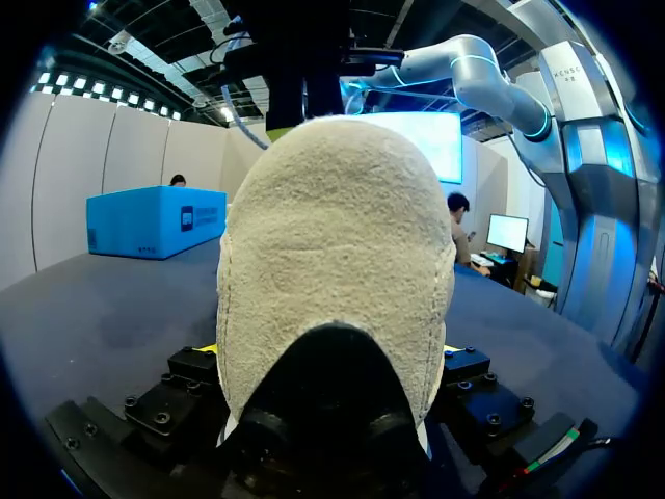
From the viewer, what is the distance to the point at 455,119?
1407 millimetres

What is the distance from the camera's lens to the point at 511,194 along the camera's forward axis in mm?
2172

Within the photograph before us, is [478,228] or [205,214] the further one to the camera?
[478,228]

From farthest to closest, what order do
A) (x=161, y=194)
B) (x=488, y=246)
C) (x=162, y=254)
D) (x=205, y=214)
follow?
(x=488, y=246), (x=205, y=214), (x=162, y=254), (x=161, y=194)

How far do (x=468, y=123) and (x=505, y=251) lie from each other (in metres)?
2.466

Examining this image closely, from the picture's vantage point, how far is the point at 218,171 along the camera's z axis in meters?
2.358

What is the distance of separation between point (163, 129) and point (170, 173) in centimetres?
54.5

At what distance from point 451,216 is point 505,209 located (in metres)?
1.501

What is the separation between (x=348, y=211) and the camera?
0.177ft

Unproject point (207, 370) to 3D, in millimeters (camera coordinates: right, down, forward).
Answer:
(-43, 41, 60)

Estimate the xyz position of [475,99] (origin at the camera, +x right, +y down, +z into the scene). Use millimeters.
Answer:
(298, -320, 291)

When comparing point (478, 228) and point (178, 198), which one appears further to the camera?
point (478, 228)

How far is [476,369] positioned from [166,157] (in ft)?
9.180

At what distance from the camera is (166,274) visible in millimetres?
260

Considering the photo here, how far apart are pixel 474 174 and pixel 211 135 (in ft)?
10.421

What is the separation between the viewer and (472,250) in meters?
2.182

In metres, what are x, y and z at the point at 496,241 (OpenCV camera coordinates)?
(1.937, -0.150, 2.038)

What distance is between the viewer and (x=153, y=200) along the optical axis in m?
0.297

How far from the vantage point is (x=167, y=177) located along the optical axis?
1.866m

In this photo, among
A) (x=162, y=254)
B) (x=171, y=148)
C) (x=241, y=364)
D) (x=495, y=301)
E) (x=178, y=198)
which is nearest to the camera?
(x=241, y=364)

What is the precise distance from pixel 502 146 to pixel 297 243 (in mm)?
4225

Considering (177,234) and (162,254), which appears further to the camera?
(177,234)

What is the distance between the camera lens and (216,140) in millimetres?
2214
